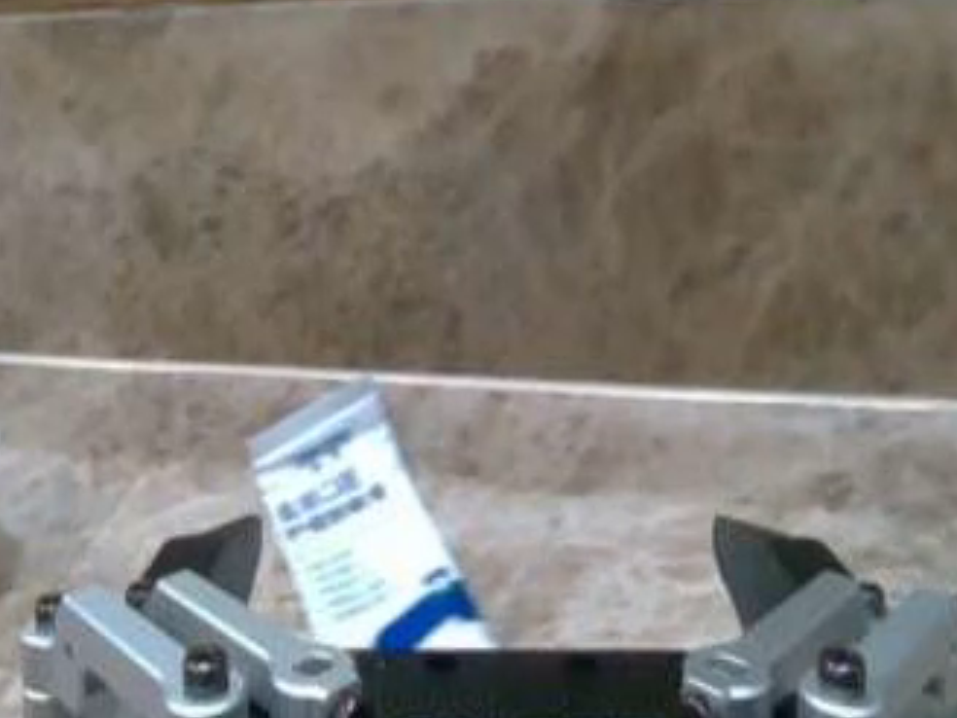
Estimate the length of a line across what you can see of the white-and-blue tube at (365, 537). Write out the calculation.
True size ≈ 4.9 cm
Edge pixels: (291, 573), (423, 511)
Size in the image = sqrt((423 - 291)^2 + (573 - 511)^2) = 146 px
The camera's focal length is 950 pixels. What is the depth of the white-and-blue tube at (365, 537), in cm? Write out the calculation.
Distance = focal length * true size / size in the image = 950 * 4.9 / 146 = 31.9 cm
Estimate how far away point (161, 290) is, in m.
0.412
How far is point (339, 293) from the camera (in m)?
0.393
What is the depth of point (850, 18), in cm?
31.4
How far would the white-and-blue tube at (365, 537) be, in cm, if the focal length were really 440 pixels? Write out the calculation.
Distance = focal length * true size / size in the image = 440 * 4.9 / 146 = 14.8 cm
